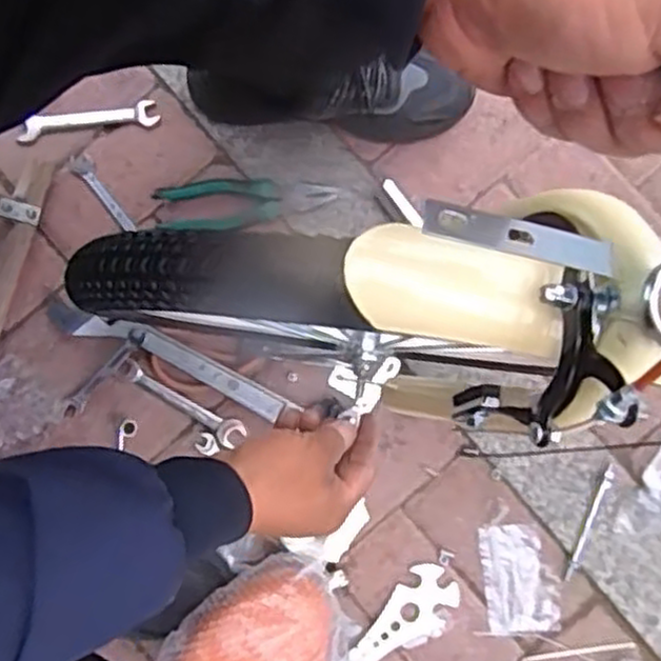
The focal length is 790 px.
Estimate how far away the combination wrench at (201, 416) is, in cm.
83.6
